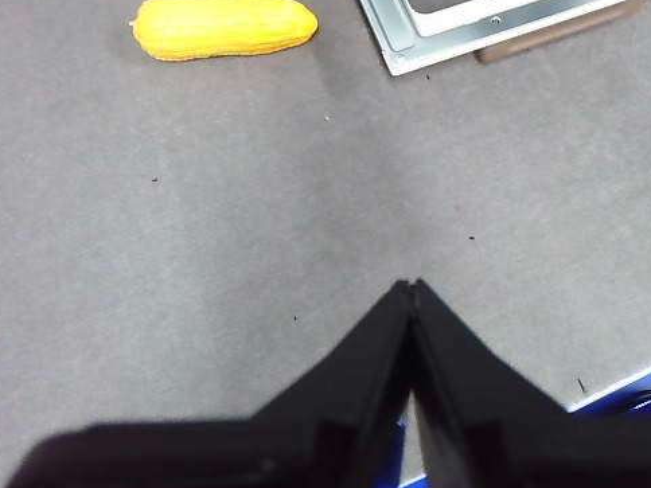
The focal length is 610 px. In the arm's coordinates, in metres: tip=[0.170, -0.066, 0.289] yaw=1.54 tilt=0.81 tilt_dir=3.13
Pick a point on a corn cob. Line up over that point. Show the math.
Corn cob: at (222, 26)
Going straight down, the gripper lands at: (425, 425)
Offset right in the image ≈ -0.146 m
Offset up in the image ≈ 0.276 m
Image right, in the arm's axes = (cos(yaw), sin(yaw)) = (cos(1.54), sin(1.54)) = (0.031, 1.000)
Image up, in the arm's axes = (-sin(yaw), cos(yaw)) = (-1.000, 0.031)
Move = offset right × image right + offset up × image up = -0.146 × (0.031, 1.000) + 0.276 × (-1.000, 0.031) = (-0.281, -0.137) m
Target = tip + move = (0.170, -0.066) + (-0.281, -0.137) = (-0.111, -0.203) m
Distance to move = √((-0.281)² + (-0.137)²) = 0.313 m
Lined up before moving (within 0.02 m)? 0.313 ≥ 0.02, so no
